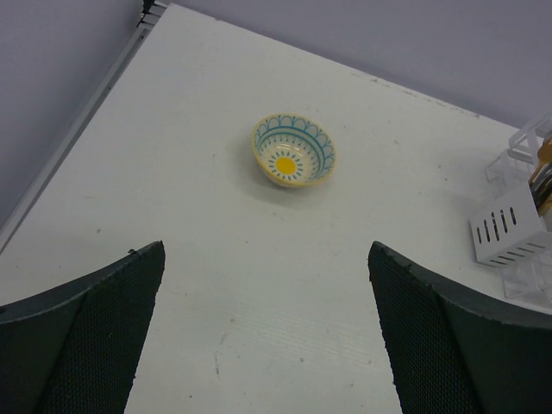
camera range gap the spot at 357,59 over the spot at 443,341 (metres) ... 0.584
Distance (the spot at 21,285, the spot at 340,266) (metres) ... 0.370
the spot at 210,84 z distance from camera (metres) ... 0.556
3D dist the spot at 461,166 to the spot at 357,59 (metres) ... 0.289
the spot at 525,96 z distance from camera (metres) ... 0.666
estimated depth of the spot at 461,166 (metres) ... 0.611
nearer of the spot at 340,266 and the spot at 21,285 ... spot at 21,285
